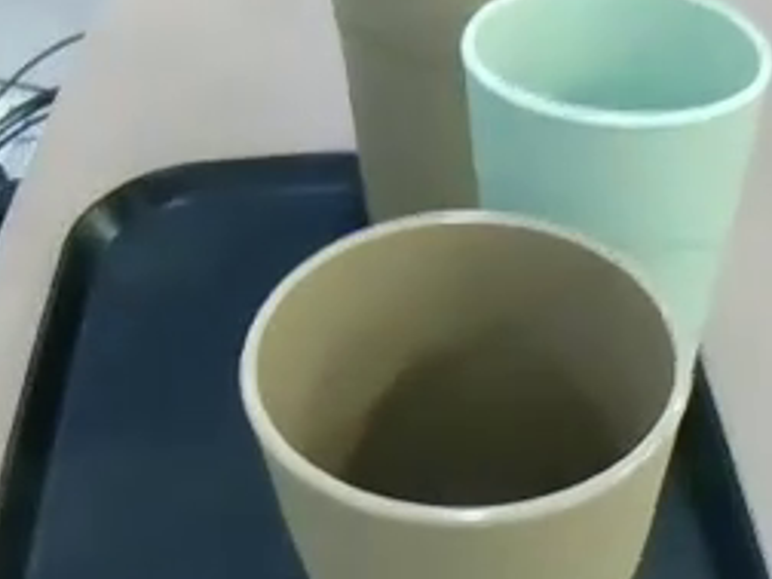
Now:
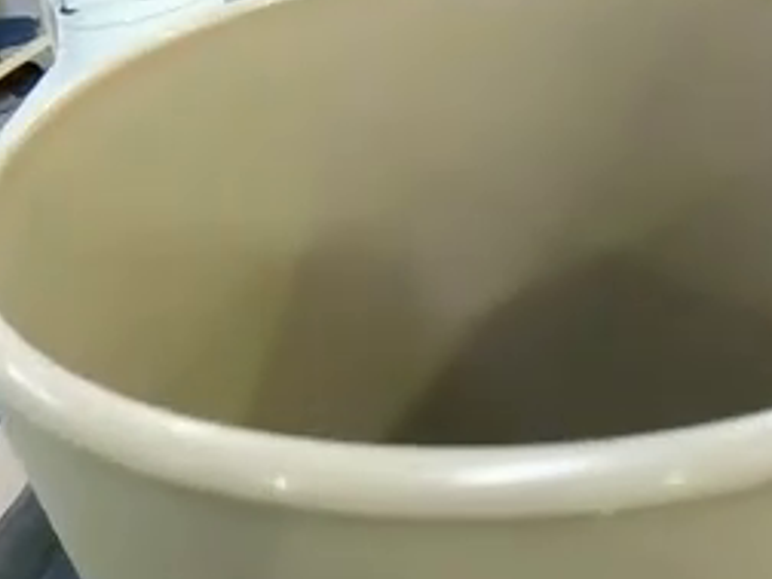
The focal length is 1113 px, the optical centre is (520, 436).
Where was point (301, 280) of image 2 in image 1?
[345, 348]
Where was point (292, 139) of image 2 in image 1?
[341, 289]
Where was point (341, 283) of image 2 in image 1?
[358, 344]
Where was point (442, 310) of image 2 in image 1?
[397, 345]
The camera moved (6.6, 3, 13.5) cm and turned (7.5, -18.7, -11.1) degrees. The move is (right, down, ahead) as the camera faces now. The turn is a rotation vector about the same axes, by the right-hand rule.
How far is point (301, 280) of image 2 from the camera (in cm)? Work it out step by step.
In image 1: (345, 348)
Lens distortion: small
Without the rotation = (345, 348) rotated by (-7.5, 18.7, 11.1) degrees = (716, 498)
Parallax in x = 716 - 301 = 415 px
Pixels from centre = 716 - 520 = 196 px
Depth = (focal length * move right - pixels from centre * move ahead) / parallax = (1113 * 6.6 - 196 * 13.5) / 415 = (7345.8 - 2646) / 415 = 4699.8 / 415 = 11.3 cm
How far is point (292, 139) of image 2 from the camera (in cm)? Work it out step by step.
In image 1: (341, 289)
Lens distortion: too large to triangulate
Depth: about 10.7 cm
